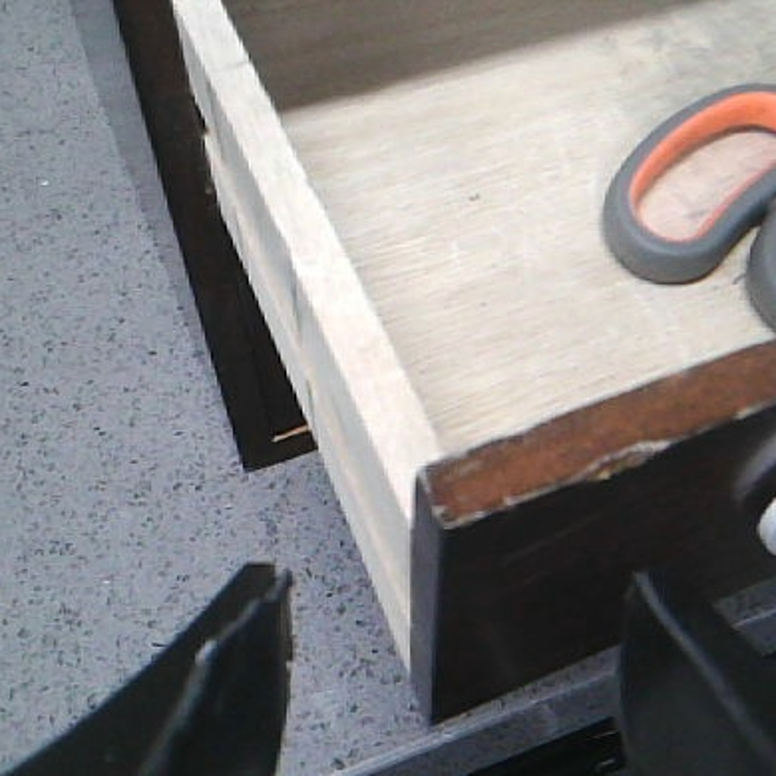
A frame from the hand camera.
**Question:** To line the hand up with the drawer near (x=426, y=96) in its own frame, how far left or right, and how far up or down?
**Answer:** left by 0.7 centimeters, then up by 4.3 centimeters

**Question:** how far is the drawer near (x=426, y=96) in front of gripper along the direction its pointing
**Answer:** approx. 19.0 centimeters

